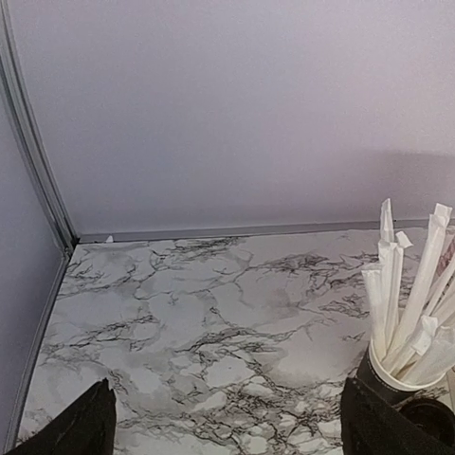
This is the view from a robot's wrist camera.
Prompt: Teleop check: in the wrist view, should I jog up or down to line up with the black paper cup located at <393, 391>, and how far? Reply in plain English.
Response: In the eye-in-hand camera, the up/down gap between the gripper's aim and the black paper cup located at <393, 391> is 15.4cm down.

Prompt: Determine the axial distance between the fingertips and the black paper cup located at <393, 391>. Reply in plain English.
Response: The fingertips would draw even with the black paper cup located at <393, 391> after a forward move of 10.4cm.

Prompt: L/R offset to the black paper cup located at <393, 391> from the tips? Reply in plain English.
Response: The left-right offset of the black paper cup located at <393, 391> with respect to the end effector is 16.1cm to the right.

